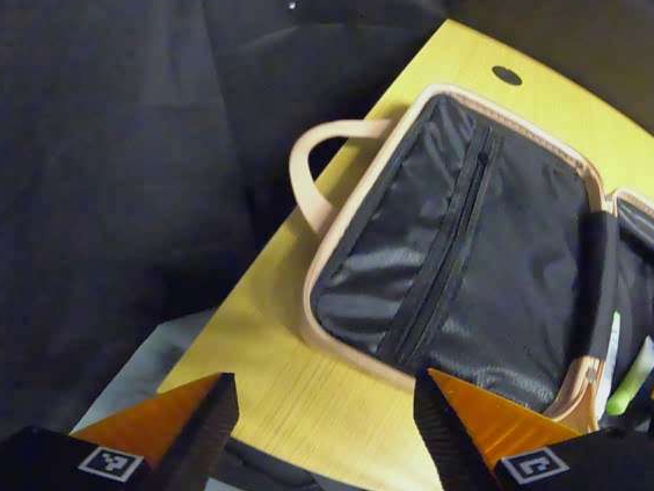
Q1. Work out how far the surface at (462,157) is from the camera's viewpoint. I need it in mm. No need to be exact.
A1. Somewhere near 308 mm.

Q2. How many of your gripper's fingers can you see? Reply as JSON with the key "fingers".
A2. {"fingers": 2}

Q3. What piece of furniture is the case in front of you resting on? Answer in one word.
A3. Table

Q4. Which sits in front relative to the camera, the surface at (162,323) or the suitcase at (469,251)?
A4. The nearer one is the suitcase at (469,251).

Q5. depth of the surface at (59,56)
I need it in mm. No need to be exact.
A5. It's 291 mm away.

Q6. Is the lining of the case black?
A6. Yes, the lining of the case is black.

